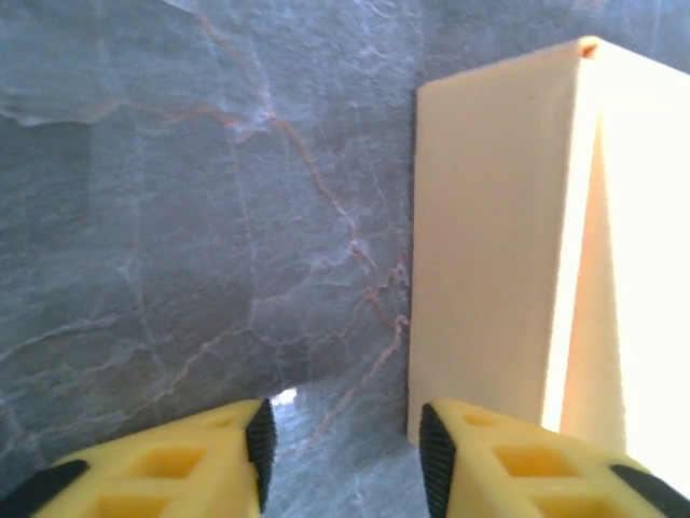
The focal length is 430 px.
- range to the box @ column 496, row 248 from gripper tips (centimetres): 5.0
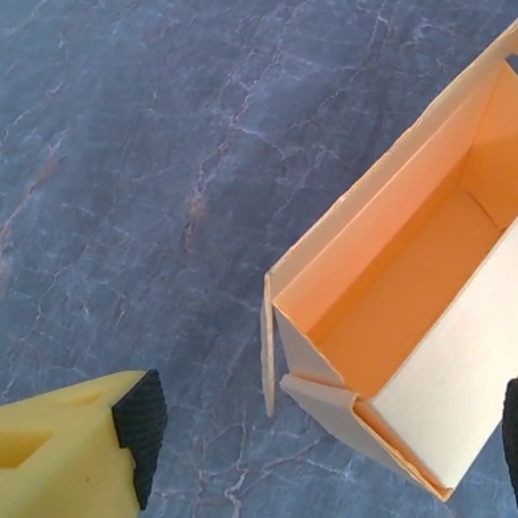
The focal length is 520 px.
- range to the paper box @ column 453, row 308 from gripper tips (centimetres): 7.9
